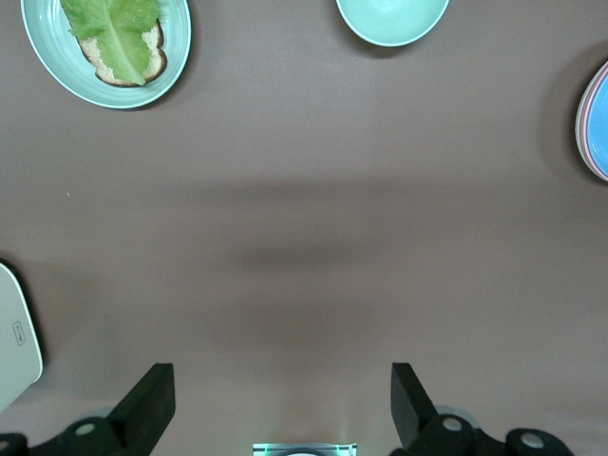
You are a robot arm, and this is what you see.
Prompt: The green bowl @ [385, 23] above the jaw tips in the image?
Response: Yes.

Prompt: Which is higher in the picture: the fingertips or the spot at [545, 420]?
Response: The fingertips are higher in the picture.

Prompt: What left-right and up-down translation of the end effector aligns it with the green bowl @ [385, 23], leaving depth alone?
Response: Shift it 10.7 centimetres right and 29.5 centimetres up.

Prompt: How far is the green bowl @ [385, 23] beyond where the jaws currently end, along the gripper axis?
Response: 31.7 centimetres from the fingertips.

